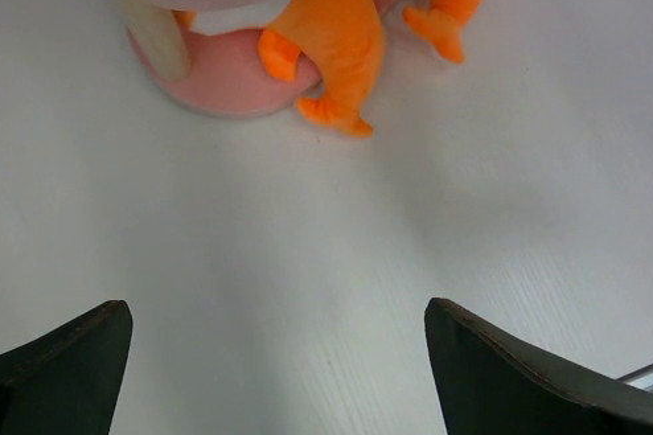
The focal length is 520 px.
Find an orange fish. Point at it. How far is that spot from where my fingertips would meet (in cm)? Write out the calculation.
Where the fingertips would meet: pixel (275, 313), depth ≈ 14.9 cm
Orange fish: pixel (328, 21), depth ≈ 35.6 cm
Ahead = object depth - fingertip depth = 35.6 - 14.9 = 20.7 cm
Right of the fingertips ≈ 3.8 cm
Down from the fingertips ≈ -17.5 cm
Distance = √(ahead² + right² + down²) = √(20.7² + 3.8² + (-17.5)²) = 27.4 cm
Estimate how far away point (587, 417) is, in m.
0.070
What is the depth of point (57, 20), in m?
0.440
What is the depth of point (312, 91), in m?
0.416
